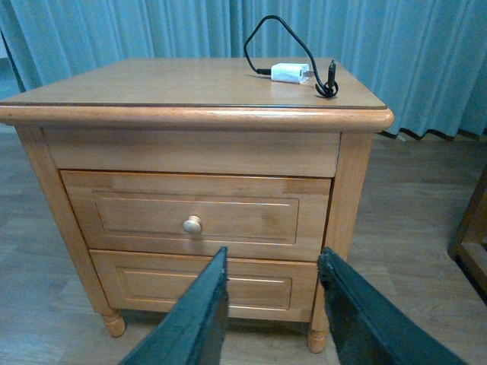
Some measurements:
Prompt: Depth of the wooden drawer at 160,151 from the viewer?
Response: 38.5 centimetres.

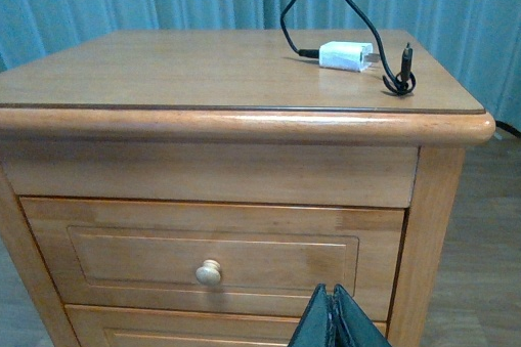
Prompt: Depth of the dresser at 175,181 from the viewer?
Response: 36.6 centimetres.

